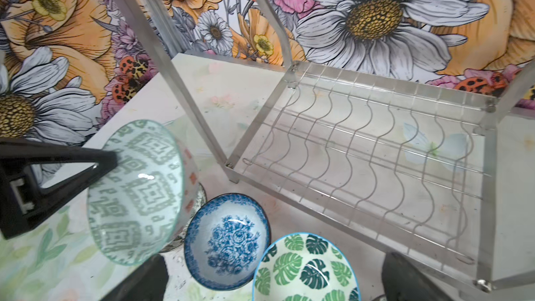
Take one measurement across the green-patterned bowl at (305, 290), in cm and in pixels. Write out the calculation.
Actual size ≈ 12.0 cm
Edges: (253, 279), (356, 279)
Size in pixels = 356 − 253 = 103 px
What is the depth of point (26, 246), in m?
0.447
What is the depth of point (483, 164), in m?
0.321
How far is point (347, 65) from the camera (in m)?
0.544
